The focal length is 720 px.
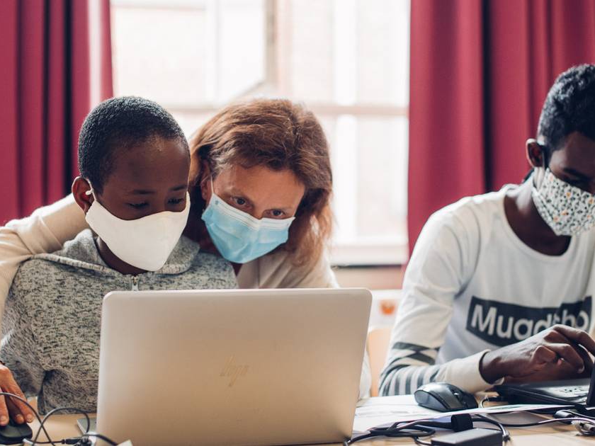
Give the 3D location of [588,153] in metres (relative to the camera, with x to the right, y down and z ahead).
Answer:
(0.60, -0.14, 1.48)

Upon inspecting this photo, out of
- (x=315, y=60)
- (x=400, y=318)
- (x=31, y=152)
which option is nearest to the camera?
(x=400, y=318)

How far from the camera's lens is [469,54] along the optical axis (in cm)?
268

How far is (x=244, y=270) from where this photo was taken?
163 centimetres

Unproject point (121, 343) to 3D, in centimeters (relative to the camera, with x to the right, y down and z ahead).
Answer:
(-21, 14, 85)

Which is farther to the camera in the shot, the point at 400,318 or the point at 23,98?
the point at 23,98

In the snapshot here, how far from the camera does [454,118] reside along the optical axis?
8.98ft

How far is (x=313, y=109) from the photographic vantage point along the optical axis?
278cm

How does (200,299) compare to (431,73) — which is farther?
(431,73)

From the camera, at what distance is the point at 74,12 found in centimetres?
240

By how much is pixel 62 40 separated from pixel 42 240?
4.05 feet

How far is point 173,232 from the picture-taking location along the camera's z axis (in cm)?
126

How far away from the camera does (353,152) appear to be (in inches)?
144

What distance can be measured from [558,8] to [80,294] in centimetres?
227

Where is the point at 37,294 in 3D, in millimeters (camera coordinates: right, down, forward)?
(-460, 127, 1292)

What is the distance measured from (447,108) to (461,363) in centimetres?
155

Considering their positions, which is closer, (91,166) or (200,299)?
(200,299)

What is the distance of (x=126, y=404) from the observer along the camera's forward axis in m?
0.89

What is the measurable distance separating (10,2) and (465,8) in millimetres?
1584

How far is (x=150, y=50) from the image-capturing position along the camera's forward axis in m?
3.19

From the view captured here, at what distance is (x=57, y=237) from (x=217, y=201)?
12.4 inches

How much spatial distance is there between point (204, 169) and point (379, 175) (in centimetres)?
253

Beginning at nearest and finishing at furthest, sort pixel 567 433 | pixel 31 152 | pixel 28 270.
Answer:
pixel 567 433 → pixel 28 270 → pixel 31 152
